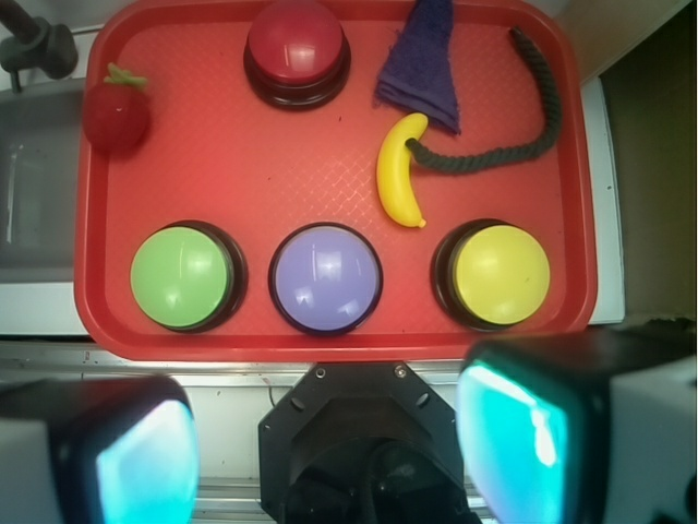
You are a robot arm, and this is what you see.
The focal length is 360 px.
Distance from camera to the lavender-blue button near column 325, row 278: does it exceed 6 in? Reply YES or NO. YES
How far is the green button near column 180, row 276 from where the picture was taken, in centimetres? 25 cm
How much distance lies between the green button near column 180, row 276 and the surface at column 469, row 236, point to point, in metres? 0.20 m
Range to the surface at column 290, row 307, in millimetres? 250 mm
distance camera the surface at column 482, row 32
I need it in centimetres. 30 cm
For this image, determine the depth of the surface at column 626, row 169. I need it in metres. 0.29 m
